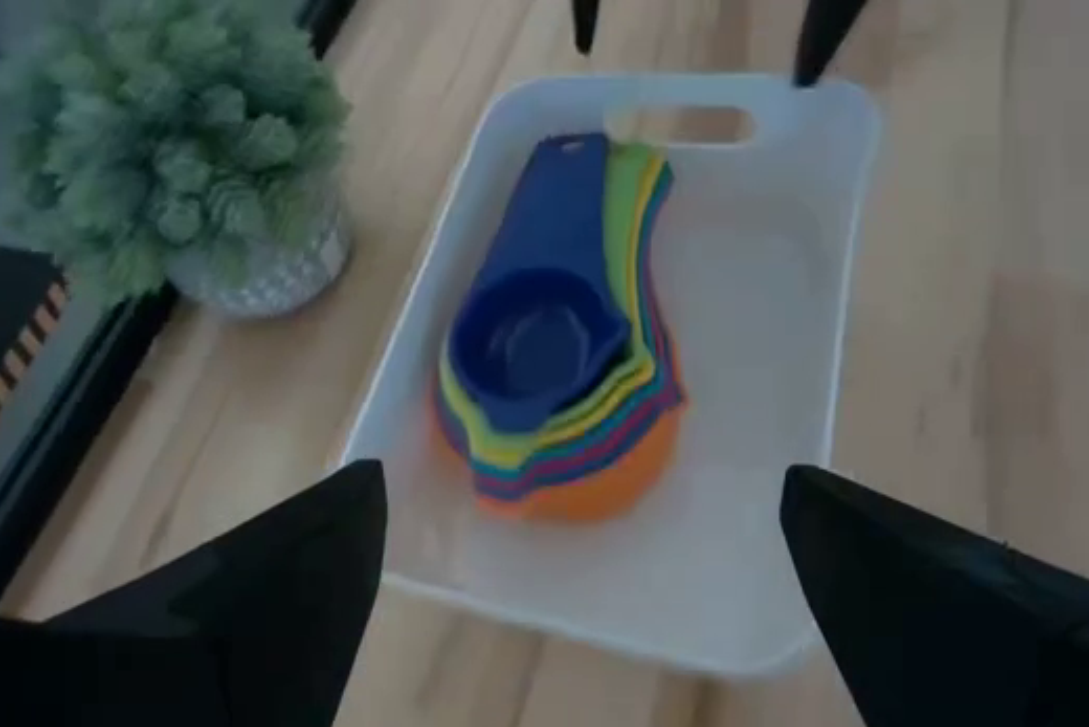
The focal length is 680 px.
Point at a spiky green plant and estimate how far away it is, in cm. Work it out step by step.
Pixel: (168, 95)
Edge pixels: (16, 175), (342, 99)
Apparent size = √((342 − 16)² + (175 − 99)²) = 335 px
Real size ≈ 12.7 cm
Depth = focal length × real size ÷ apparent size = 680 × 12.7 ÷ 335 = 25.8 cm
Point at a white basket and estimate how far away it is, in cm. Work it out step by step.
Pixel: (667, 585)
Edge pixels: (566, 636), (638, 77)
Apparent size = √((638 − 566)² + (636 − 77)²) = 564 px
Real size ≈ 19.7 cm
Depth = focal length × real size ÷ apparent size = 680 × 19.7 ÷ 564 = 23.8 cm
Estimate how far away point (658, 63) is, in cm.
35.6
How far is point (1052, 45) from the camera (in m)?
0.30
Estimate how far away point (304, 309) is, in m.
0.33
